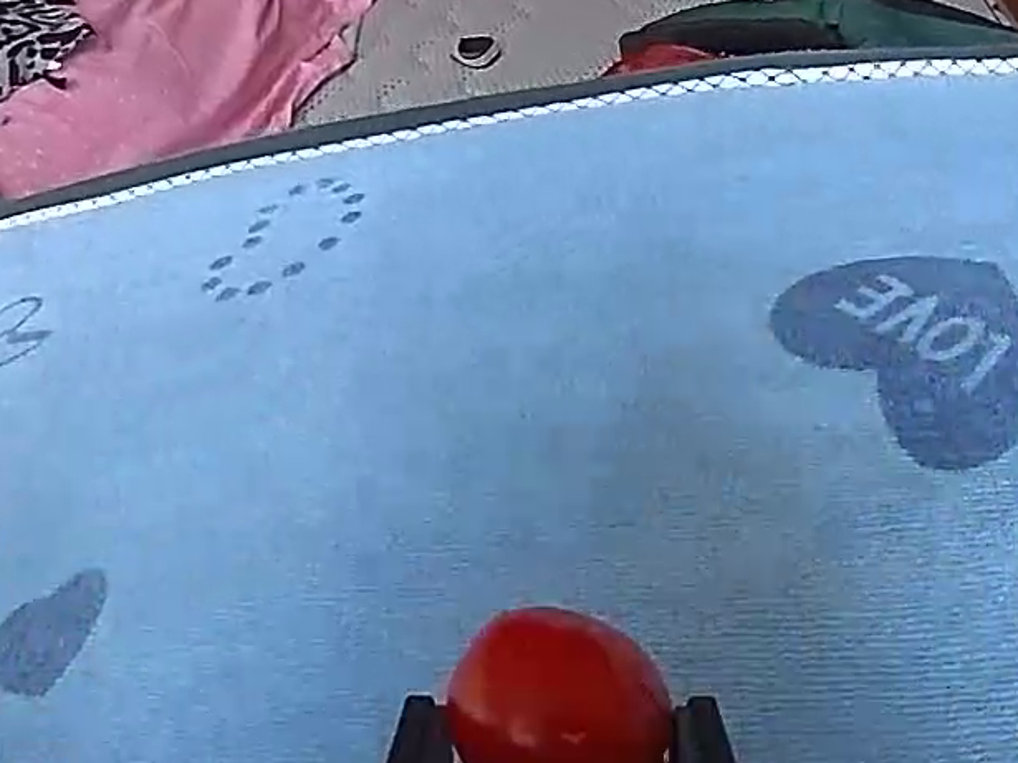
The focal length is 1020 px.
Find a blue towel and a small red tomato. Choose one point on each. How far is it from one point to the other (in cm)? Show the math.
Blue towel: pixel (729, 451), depth ≈ 21.5 cm
Small red tomato: pixel (558, 737), depth ≈ 11.2 cm
Gap in the image plane ≈ 5.1 cm
Depth gap = 21.5 - 11.2 = 10.3 cm
Total distance = √(gap in the image plane² + depth gap²) = √(5.1² + 10.3²) = 11.5 cm
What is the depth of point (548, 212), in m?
0.305
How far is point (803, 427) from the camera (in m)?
0.215
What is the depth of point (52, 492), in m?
0.254
